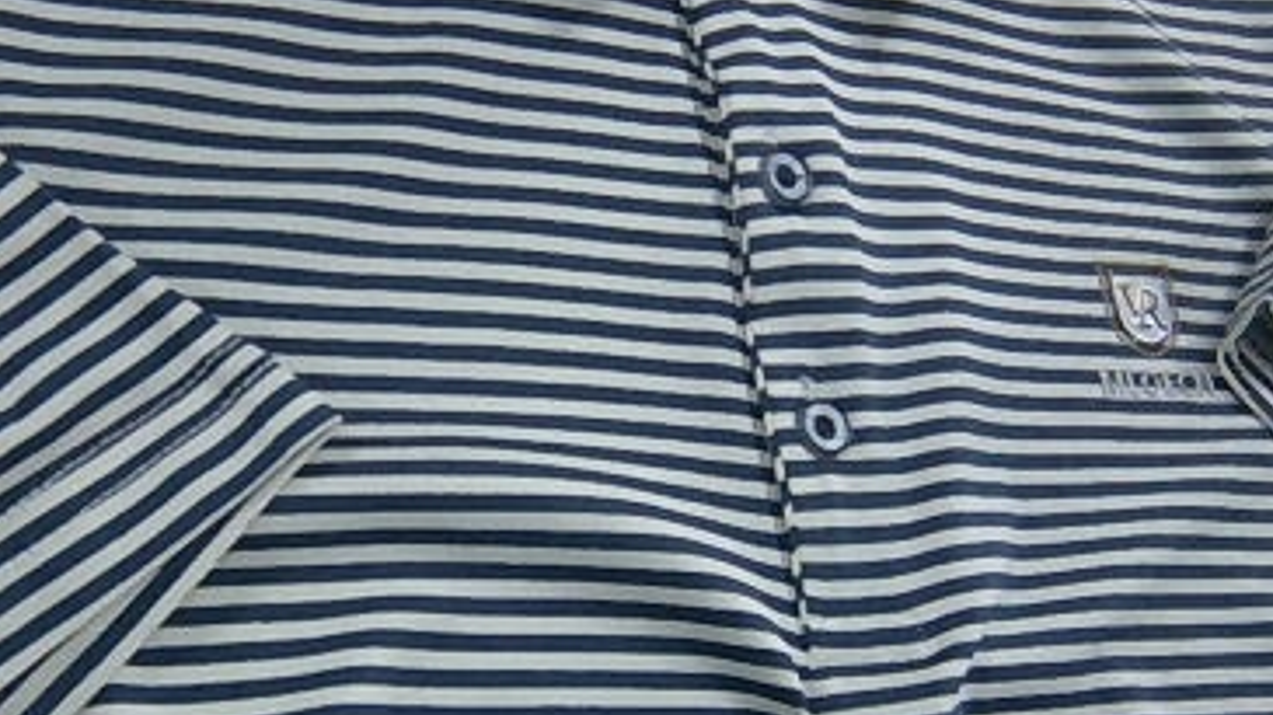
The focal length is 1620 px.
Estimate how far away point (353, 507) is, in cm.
26.8
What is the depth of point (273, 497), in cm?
26.4
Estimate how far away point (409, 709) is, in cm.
26.5
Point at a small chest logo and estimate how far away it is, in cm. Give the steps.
Location: (1145, 312)
Opposite edges: (1134, 270), (1153, 355)
Size in the image = √((1153 − 1134)² + (355 − 270)²) = 87 px
Physical size ≈ 2.0 cm
Depth = focal length × physical size / size in the image = 1620 × 2.0 / 87 = 37.2 cm
